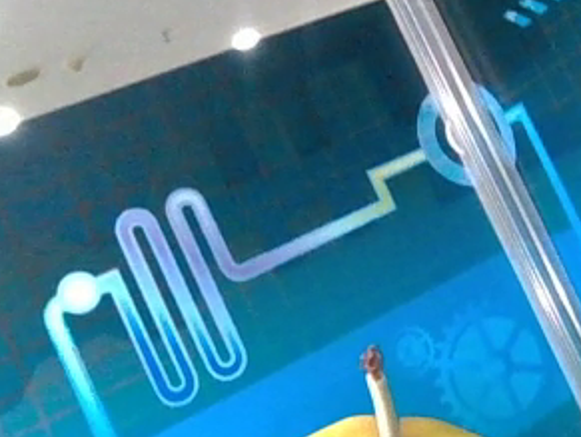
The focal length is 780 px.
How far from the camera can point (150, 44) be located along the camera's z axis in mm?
3451

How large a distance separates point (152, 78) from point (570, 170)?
457 millimetres

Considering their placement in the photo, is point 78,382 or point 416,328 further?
point 416,328

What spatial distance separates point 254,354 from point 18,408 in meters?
0.225

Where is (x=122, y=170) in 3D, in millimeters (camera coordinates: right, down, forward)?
(-170, -50, 828)

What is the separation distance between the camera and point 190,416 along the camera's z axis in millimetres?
803

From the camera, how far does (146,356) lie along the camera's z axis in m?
0.804

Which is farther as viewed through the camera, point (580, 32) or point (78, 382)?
point (78, 382)

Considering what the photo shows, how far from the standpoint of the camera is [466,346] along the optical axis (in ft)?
2.886

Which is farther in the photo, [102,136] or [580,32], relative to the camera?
[102,136]

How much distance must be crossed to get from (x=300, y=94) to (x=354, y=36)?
0.102m

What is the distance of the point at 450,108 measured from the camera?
35.90 inches

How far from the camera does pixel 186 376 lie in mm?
808

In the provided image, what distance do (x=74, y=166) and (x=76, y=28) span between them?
2437 mm

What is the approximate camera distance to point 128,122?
0.836 metres

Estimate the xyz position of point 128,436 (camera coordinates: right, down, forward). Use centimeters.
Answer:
(-15.3, 20.8, 78.8)

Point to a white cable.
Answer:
(384, 428)

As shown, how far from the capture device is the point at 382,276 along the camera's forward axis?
872 mm
